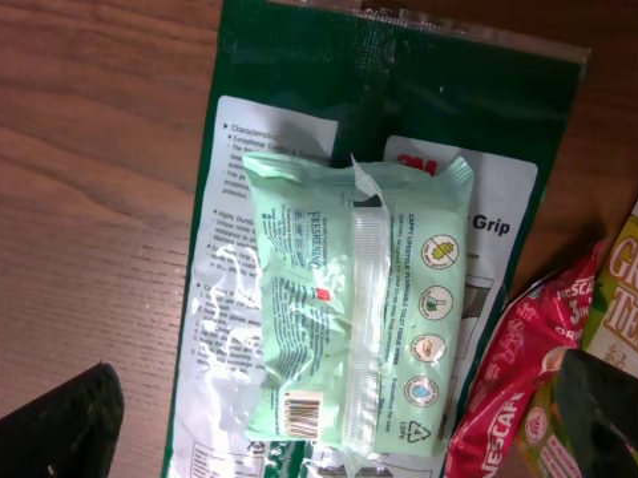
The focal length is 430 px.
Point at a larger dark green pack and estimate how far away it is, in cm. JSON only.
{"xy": [403, 86], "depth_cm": 16.4}
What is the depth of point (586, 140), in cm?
16.6
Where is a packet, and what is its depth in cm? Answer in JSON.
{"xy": [541, 323], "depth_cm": 17.1}
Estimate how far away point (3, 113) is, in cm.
19.0
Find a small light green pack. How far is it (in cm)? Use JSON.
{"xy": [362, 225], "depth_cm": 14.6}
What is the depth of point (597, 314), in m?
0.168
